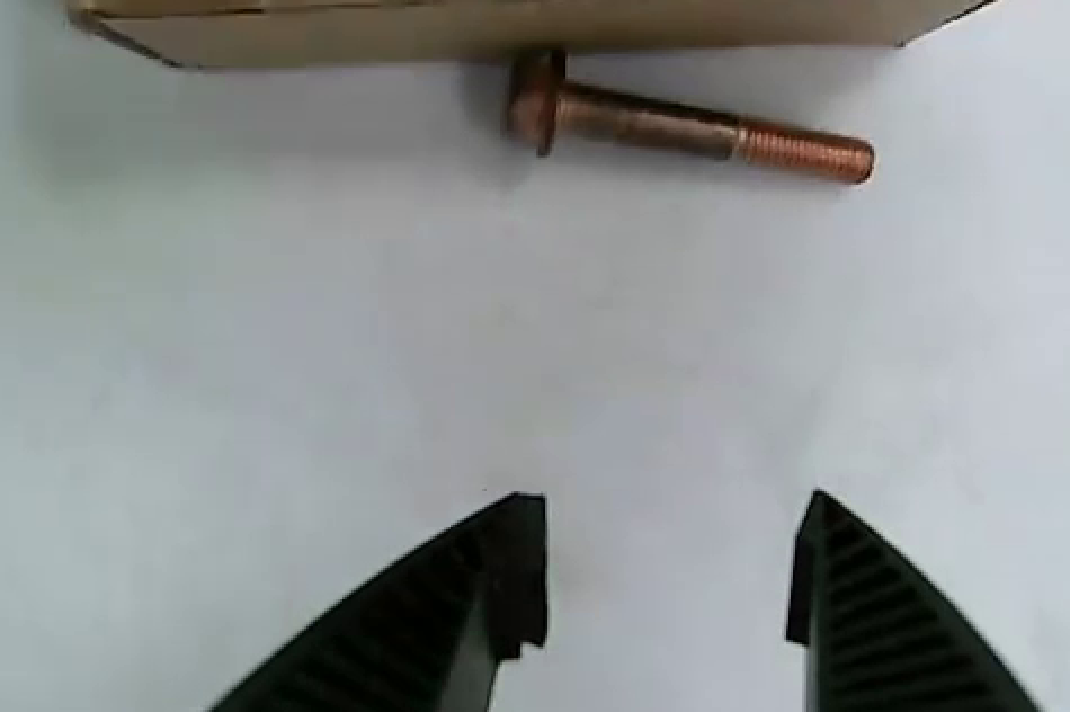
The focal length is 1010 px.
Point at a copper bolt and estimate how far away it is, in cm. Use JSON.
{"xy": [688, 127], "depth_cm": 20.4}
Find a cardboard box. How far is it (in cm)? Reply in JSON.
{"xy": [325, 12], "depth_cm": 16.3}
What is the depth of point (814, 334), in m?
0.221
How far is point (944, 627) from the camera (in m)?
0.102
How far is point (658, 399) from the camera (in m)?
0.220
